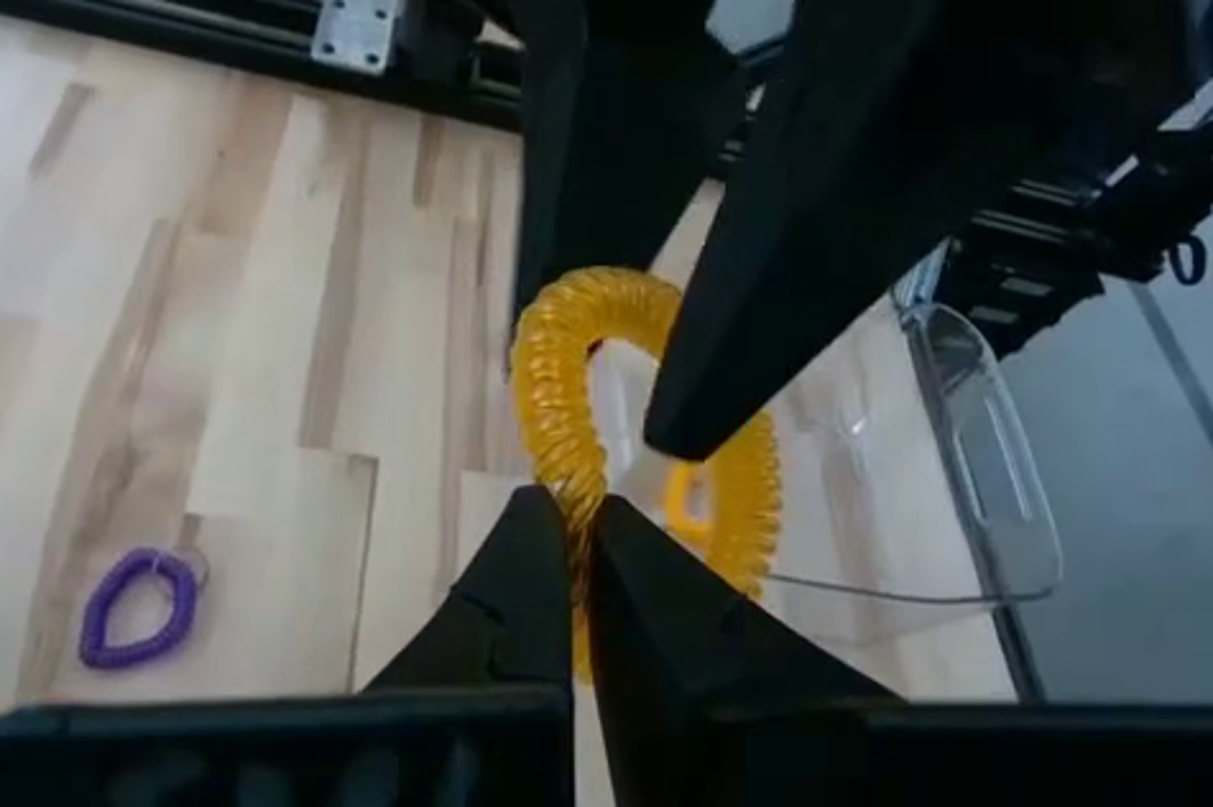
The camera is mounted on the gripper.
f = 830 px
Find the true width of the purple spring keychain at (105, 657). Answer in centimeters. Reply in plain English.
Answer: That'd be about 4.4 centimeters.
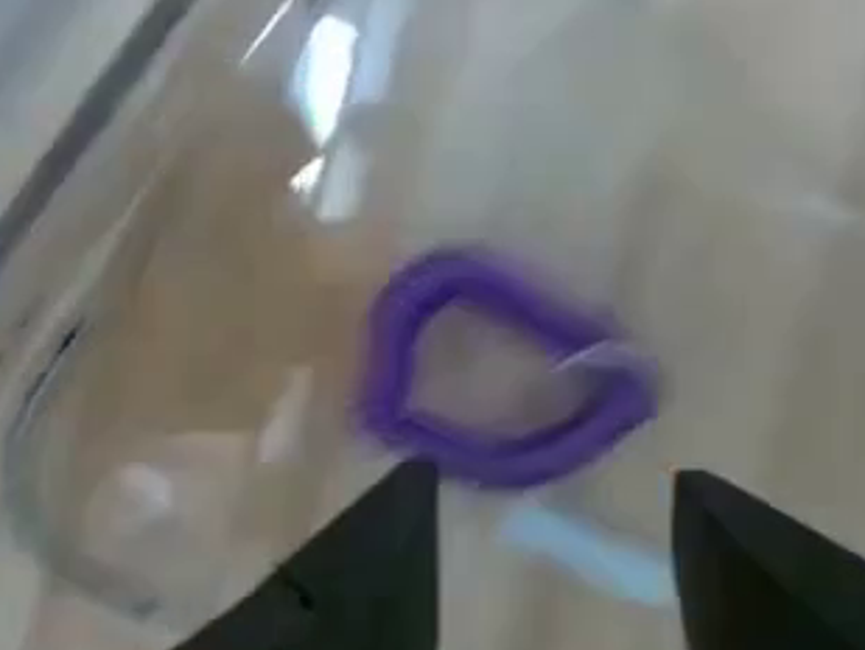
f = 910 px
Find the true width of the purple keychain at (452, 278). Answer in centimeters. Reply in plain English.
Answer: That'd be about 3.8 centimeters.
